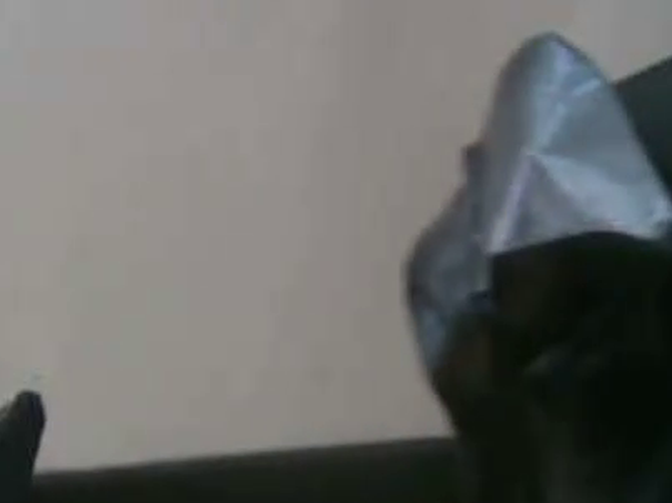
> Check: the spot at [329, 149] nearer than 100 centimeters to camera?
yes
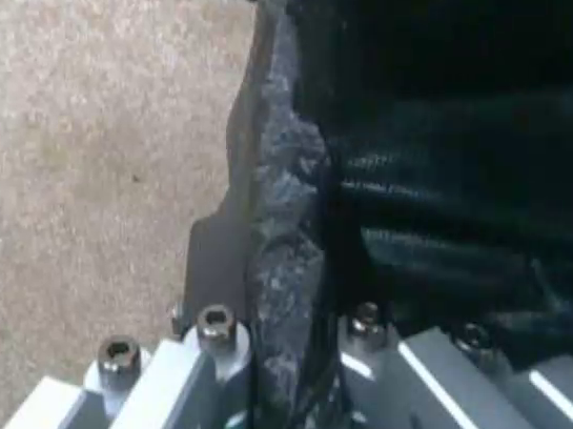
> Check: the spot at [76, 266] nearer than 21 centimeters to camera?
no
